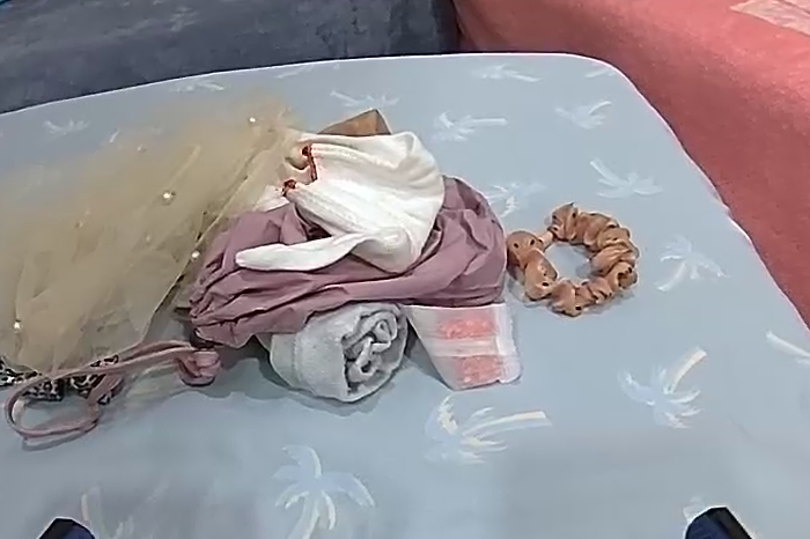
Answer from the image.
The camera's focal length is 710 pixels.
[request] Would the tan scrunchie at (572, 259) sit on the right once the photo is rotated through 180 degrees?
[reply] no
[request] Of the two upright gridlines in a rule-of-thirds overlay, which one, right or left, is more distant from the tan scrunchie at (572, 259)?
[reply] left
[request] Counting pixel rows from the top of the image, which of the white sock at (378, 201) or the small pink-printed packet at (473, 348) has the lower row index?
[reply] the white sock
